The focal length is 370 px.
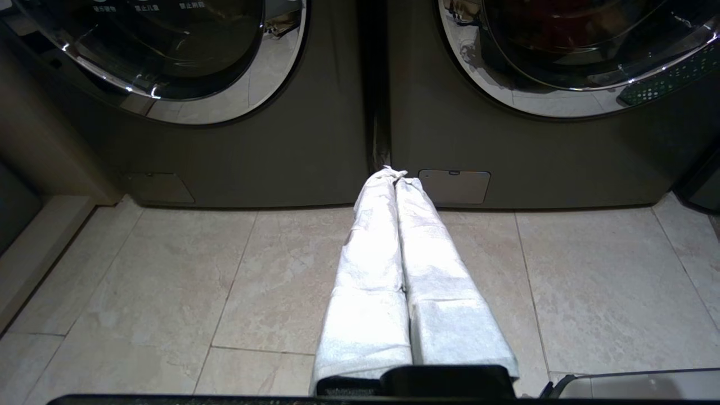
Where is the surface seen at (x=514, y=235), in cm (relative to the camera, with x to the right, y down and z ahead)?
(37.1, 6.7, 87.2)

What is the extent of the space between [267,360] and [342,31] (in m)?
0.64

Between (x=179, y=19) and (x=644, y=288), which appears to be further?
(x=644, y=288)

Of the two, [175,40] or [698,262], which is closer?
[175,40]

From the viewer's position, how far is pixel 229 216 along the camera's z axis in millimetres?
978

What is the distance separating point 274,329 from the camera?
0.77m

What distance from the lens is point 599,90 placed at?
63.9 cm

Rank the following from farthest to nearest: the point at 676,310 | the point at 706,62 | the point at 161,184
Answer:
the point at 161,184 → the point at 676,310 → the point at 706,62

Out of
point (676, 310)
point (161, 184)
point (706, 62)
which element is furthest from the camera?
point (161, 184)

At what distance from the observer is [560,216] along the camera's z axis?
897mm

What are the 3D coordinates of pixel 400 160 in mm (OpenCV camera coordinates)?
(93, -106, 824)

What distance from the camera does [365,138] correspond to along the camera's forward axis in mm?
819

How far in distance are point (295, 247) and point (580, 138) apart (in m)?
0.67

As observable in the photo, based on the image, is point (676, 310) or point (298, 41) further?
point (676, 310)

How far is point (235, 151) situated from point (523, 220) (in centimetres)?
70.2

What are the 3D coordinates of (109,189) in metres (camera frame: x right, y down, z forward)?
(-0.661, -0.049, 0.963)

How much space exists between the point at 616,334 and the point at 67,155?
124.8 centimetres

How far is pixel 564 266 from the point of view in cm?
80.7

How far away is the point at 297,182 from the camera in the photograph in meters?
0.89

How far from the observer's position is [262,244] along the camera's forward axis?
91.3 centimetres

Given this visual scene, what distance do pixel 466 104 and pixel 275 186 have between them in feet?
1.57

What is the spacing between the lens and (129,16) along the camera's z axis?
0.62 m

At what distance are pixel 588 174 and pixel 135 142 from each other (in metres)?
1.00
